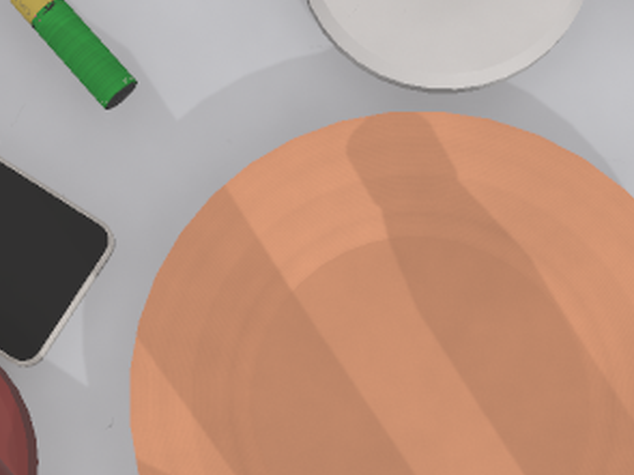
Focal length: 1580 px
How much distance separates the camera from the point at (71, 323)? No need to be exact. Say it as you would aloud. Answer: Six hundred sixty-two millimetres
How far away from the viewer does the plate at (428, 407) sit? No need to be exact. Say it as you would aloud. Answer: Six hundred fifty-six millimetres
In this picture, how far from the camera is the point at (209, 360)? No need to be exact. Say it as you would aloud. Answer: Six hundred fifty millimetres
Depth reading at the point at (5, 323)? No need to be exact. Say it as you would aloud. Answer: Six hundred fifty-three millimetres
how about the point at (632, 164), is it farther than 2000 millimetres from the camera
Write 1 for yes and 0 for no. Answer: 0
